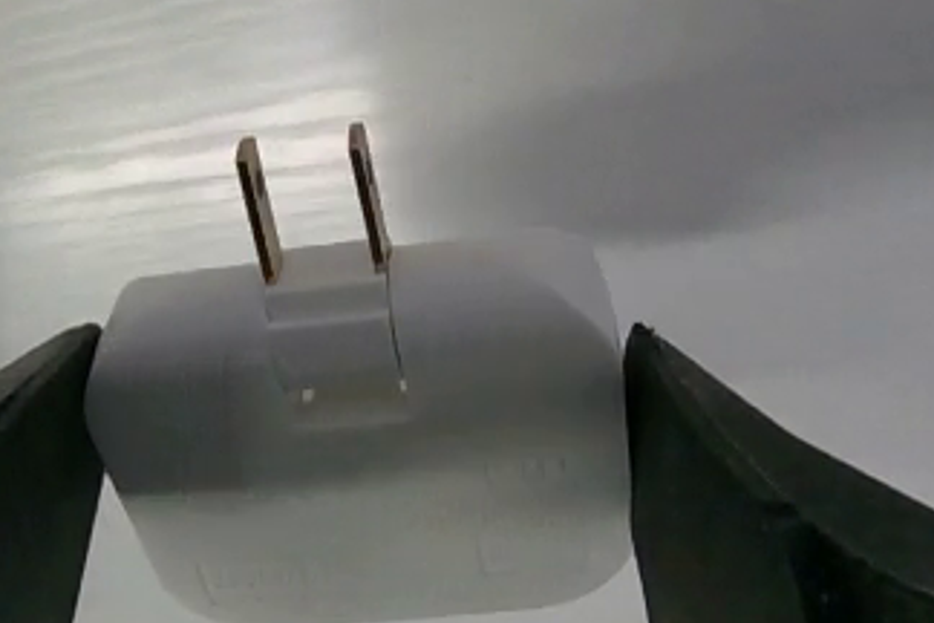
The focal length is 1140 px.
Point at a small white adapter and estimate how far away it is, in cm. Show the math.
Position in the image: (353, 431)
Opposite edges: (88, 396), (617, 352)
Size in the image = sqrt((617 - 88)^2 + (396 - 352)^2) = 531 px
Actual size ≈ 6.2 cm
Distance = focal length * actual size / size in the image = 1140 * 6.2 / 531 = 13.3 cm
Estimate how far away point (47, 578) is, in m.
0.121
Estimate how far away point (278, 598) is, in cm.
14.8
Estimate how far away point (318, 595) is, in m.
0.148
